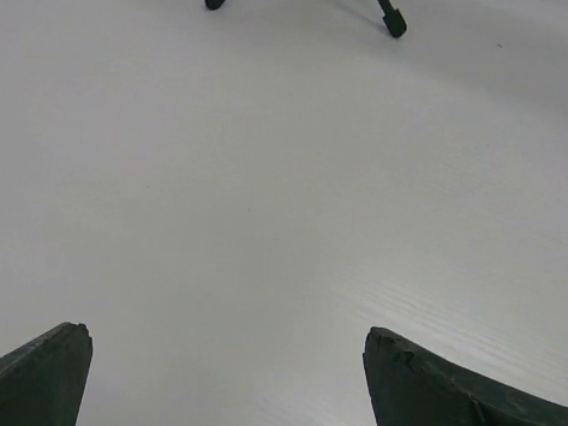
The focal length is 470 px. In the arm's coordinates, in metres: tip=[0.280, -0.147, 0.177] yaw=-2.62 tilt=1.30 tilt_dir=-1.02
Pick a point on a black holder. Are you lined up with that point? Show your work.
Black holder: at (392, 12)
Where the gripper would land if lowered vertically: (250, 410)
Gap right in the picture ≈ 0.126 m
Gap up in the picture ≈ 0.322 m
Picture right, in the arm's axes = (cos(yaw), sin(yaw)) = (cos(-2.62), sin(-2.62)) = (-0.867, -0.498)
Picture up, in the arm's axes = (-sin(yaw), cos(yaw)) = (0.498, -0.867)
Move = gap right * picture right + gap up * picture up = 0.126 * (-0.867, -0.498) + 0.322 * (0.498, -0.867) = (0.051, -0.342) m
Goal = tip + move = (0.280, -0.147) + (0.051, -0.342) = (0.331, -0.489) m
Distance to move = sqrt(0.051^2 + (-0.342)^2) = 0.346 m
Lined up (within 0.02 m)? 0.346 >= 0.02, so no
